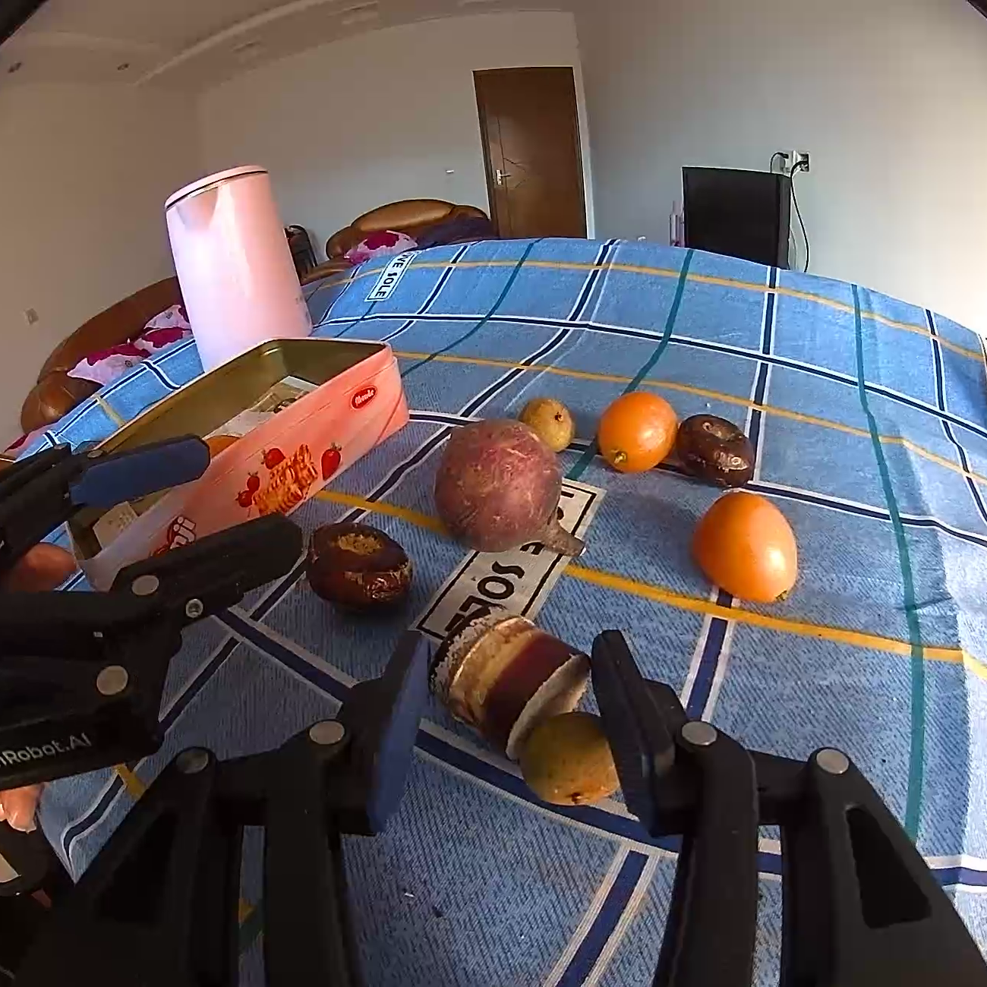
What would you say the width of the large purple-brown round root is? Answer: 0.043 metres or so.
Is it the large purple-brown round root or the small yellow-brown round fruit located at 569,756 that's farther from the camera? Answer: The large purple-brown round root is the more distant one.
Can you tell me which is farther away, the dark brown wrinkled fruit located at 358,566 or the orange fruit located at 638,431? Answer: My answer is the orange fruit.
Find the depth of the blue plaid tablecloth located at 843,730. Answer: The camera is 0.102 metres from the blue plaid tablecloth.
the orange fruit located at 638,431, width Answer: That'd be about 0.035 metres.
